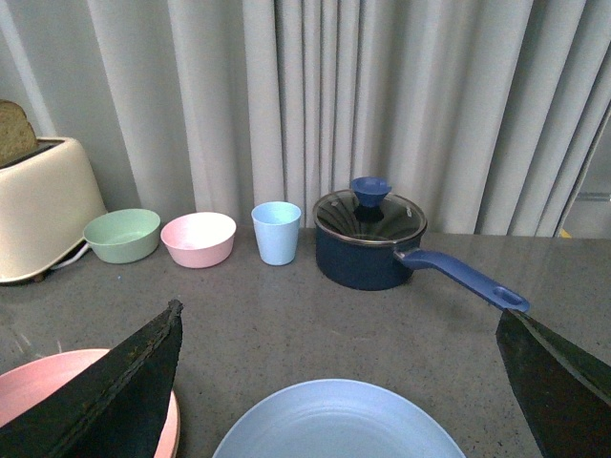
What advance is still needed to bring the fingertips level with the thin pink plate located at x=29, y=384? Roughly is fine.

17 cm

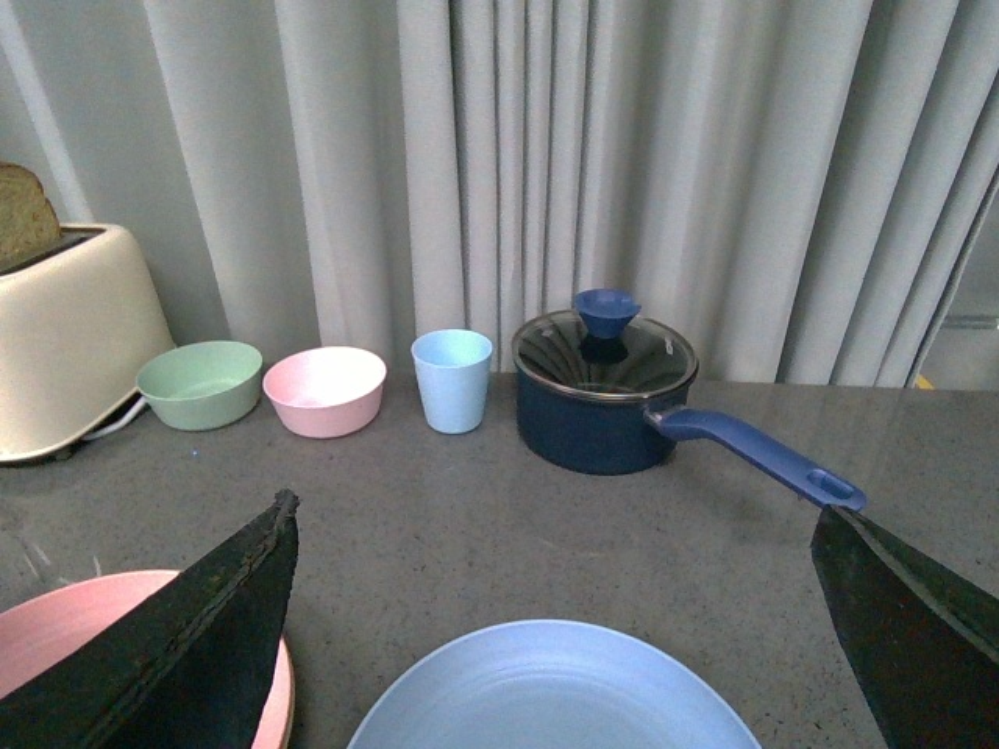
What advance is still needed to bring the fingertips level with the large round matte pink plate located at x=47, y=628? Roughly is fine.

17 cm

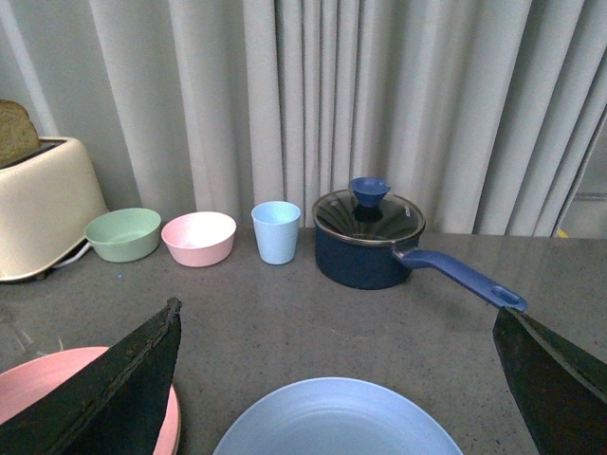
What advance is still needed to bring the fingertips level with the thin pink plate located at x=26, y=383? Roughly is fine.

17 cm

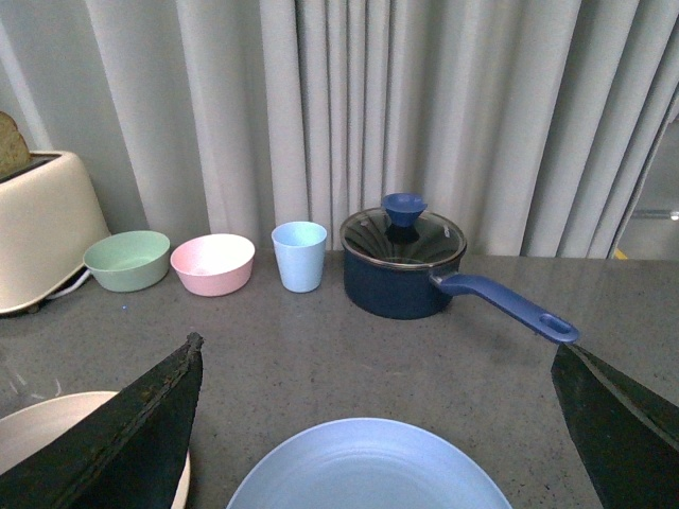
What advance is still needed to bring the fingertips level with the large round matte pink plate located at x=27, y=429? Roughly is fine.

17 cm

